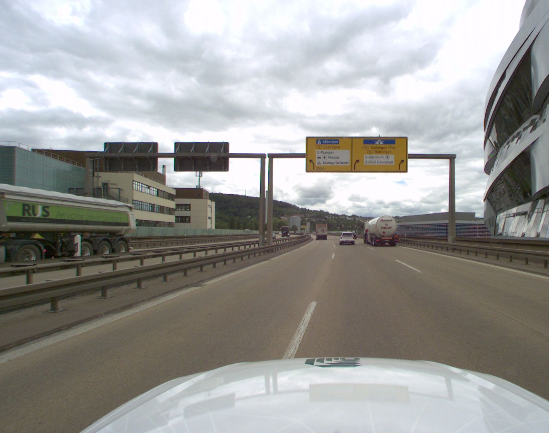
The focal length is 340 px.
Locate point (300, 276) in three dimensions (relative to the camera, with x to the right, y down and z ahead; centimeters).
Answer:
(100, 210, 1172)

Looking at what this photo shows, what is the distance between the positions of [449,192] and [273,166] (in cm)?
1425

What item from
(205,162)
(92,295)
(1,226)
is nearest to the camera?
(92,295)

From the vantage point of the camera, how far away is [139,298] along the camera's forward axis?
332 inches

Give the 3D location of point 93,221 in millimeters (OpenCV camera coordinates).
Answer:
(-8712, 288, 18280)

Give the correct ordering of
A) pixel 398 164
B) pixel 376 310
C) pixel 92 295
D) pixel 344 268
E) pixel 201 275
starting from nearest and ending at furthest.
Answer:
pixel 376 310 → pixel 92 295 → pixel 201 275 → pixel 344 268 → pixel 398 164

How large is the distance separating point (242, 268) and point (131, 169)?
19.1 metres

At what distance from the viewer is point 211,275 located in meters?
12.3

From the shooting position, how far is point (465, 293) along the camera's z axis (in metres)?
7.47

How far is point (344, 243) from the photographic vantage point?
40.5 meters

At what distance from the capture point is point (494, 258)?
604 inches

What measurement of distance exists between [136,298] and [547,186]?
48.3m

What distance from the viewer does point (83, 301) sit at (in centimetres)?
800

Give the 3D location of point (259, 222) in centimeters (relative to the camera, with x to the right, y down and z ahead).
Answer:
(-99, 49, 2711)

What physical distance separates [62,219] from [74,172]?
211 ft

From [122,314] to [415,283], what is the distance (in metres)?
7.40

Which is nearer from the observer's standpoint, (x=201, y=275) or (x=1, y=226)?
(x=201, y=275)

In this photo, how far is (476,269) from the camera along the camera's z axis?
12019mm

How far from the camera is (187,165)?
29.4m

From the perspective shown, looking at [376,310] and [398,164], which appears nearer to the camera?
[376,310]

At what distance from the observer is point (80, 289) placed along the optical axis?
23.8 ft

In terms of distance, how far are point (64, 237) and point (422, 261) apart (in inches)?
677

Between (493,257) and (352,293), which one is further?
(493,257)
